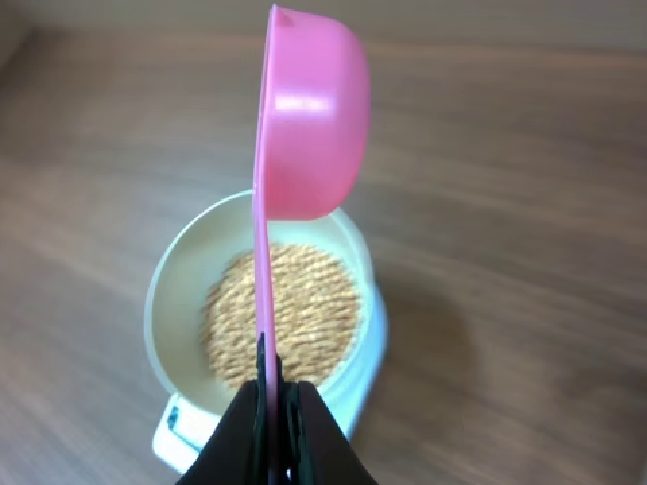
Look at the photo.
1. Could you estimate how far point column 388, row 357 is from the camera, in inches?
The camera is 14.1 in from point column 388, row 357.
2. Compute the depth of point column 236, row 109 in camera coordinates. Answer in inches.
Close to 20.9 in.
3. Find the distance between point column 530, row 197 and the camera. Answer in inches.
I'd say 15.0 in.
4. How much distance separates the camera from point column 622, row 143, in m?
I'd estimate 0.378 m.
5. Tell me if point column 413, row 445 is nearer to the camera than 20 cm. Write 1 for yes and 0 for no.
0
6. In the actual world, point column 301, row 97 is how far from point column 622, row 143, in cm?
Just about 37.1 cm.
